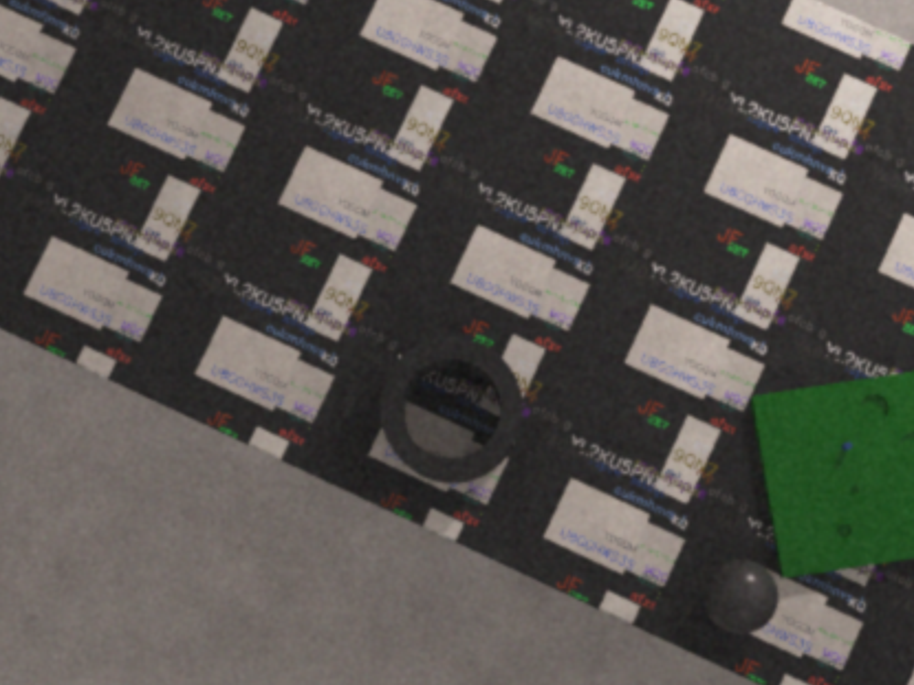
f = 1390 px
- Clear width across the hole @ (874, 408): 23 mm
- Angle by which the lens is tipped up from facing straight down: 9°
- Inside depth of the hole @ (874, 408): 4 mm
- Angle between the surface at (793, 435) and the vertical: 90°
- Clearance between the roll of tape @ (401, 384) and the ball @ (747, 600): 181 mm
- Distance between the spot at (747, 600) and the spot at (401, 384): 307 mm
